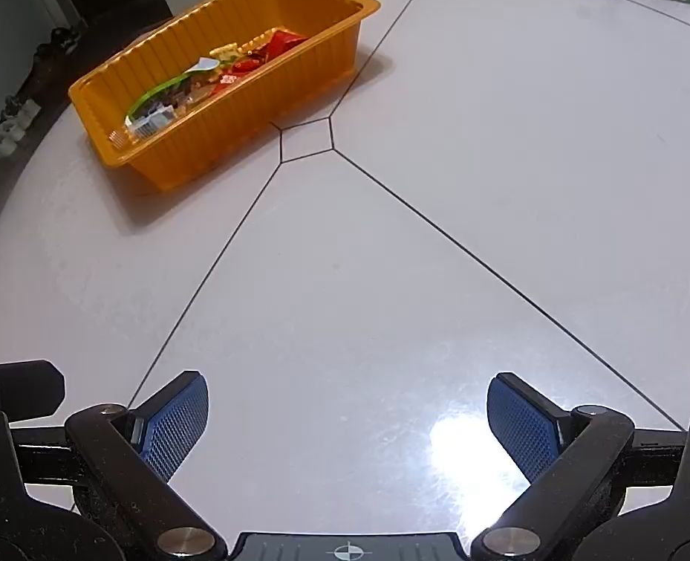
Point column 171, row 281 has a depth from the camera of 41 cm.
Along the camera's viewing axis, point column 219, row 7 is 56 cm out.
Between point column 36, row 317 and point column 509, row 207, the more distant from the lens is point column 36, row 317.
Of point column 246, row 221 and point column 446, row 385, the more remote from the camera is point column 246, row 221.
Point column 240, row 530 sits 29 cm from the camera.
